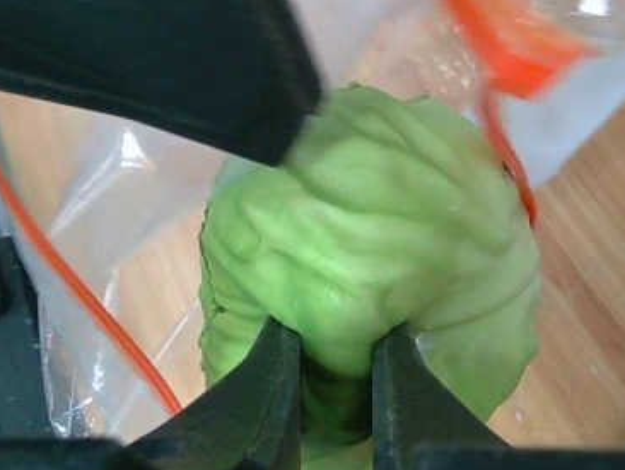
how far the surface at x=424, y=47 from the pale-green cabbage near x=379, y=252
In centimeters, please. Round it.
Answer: Close to 29 centimeters.
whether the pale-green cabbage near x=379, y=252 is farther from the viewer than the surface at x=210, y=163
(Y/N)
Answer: N
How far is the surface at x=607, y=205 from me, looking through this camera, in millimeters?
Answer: The camera is 316 millimeters from the surface at x=607, y=205.
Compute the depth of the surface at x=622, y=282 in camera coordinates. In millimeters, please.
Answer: Maybe 301 millimeters.
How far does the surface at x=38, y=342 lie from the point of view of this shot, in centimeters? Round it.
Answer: About 42 centimeters from the camera.
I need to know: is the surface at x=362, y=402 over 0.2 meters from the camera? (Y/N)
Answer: N
